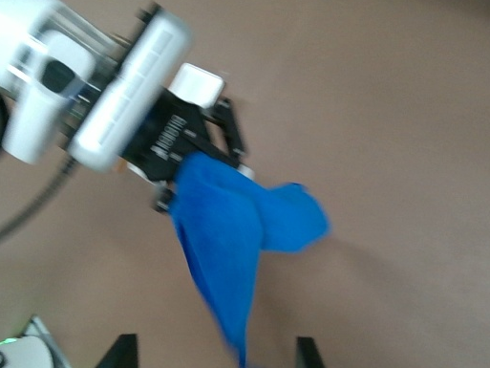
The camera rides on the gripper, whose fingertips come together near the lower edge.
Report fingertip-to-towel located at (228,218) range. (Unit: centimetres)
The Euclidean distance from the gripper fingertips to the towel is 11.1cm.
